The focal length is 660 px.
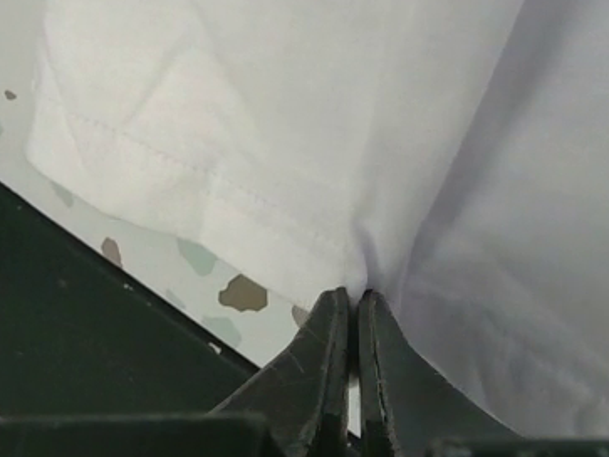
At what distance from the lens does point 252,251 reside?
175 mm

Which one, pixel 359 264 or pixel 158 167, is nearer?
pixel 359 264

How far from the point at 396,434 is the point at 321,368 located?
0.087 ft

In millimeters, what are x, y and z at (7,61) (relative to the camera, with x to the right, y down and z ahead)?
(-90, -51, 207)

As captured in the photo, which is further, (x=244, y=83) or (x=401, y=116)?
(x=244, y=83)

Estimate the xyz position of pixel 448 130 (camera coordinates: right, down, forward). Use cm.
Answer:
(3.0, -2.0, 13.4)

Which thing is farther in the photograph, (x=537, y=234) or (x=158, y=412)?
(x=158, y=412)

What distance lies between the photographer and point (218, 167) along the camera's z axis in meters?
0.174

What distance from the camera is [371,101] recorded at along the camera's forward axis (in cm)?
14.1

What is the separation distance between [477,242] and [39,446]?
0.388 ft

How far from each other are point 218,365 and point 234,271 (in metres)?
0.033

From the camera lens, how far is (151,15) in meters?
0.168

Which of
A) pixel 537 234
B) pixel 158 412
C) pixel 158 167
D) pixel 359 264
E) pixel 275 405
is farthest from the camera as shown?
pixel 158 412

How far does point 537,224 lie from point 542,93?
0.027 m

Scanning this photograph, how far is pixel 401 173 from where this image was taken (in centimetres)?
14.2

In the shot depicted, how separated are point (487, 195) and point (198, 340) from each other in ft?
0.344

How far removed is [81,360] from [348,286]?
0.127 metres

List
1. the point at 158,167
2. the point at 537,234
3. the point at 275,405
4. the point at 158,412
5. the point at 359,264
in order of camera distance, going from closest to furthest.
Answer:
1. the point at 275,405
2. the point at 537,234
3. the point at 359,264
4. the point at 158,167
5. the point at 158,412

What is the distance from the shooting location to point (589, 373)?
0.137 m

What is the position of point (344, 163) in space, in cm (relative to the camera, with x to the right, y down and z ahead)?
(0.9, -1.5, 15.1)

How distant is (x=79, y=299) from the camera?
0.228 meters

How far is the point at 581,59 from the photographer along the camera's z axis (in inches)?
4.51

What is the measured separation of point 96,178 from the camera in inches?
7.93
